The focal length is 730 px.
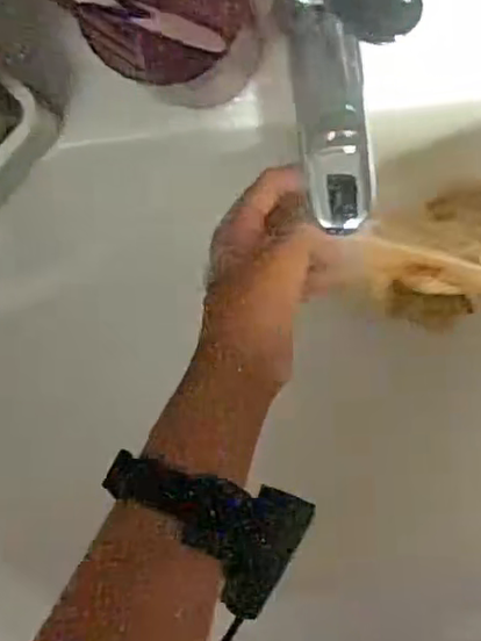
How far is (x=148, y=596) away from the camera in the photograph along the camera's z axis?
0.360 m

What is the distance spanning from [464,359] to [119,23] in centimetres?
35.4

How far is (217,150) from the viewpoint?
510mm

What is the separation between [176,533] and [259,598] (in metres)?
0.064

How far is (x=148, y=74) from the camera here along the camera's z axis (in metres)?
0.406

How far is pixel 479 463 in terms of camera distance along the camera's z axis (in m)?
0.572

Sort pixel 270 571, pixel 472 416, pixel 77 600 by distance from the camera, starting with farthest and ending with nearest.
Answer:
pixel 472 416
pixel 270 571
pixel 77 600

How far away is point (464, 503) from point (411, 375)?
111 mm

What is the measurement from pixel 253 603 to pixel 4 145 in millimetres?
295

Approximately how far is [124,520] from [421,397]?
303mm

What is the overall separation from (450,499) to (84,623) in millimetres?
342

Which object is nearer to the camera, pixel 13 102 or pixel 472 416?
pixel 13 102

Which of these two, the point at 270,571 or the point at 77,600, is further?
the point at 270,571

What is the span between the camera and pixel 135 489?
375 millimetres

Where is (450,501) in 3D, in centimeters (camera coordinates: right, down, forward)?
(17.0, 14.7, 58.3)

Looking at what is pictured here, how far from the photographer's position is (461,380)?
0.575 metres

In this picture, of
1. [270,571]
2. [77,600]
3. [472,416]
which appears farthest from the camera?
[472,416]

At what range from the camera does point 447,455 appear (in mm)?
584

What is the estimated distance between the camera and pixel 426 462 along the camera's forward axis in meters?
0.590

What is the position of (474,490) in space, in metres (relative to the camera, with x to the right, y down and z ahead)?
(0.188, 0.136, 0.574)

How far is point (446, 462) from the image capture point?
1.919ft

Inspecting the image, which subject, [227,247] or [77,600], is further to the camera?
[227,247]

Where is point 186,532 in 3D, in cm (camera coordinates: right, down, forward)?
(-2.8, 11.1, 38.5)
